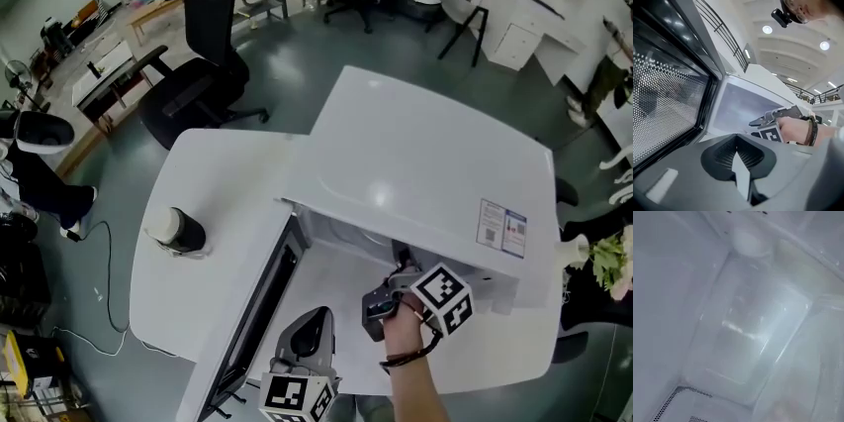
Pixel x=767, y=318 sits 0.307 m from the camera.
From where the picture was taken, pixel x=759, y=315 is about 0.308 m away.
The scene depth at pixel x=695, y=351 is 0.325 m.
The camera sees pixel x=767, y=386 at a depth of 0.282 m.
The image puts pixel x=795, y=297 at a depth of 0.288 m.
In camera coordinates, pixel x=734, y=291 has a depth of 0.304 m.
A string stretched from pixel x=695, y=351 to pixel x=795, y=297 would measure 0.230 m.
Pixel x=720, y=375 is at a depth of 0.335 m.
